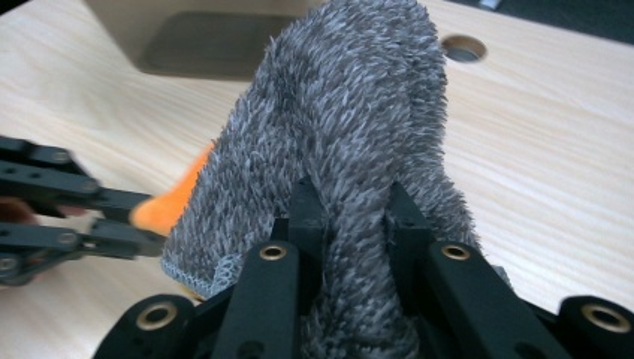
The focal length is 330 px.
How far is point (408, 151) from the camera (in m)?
0.11
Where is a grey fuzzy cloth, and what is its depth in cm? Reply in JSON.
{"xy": [352, 112], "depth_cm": 8.9}
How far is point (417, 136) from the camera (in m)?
0.11
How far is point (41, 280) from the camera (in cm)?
23.1
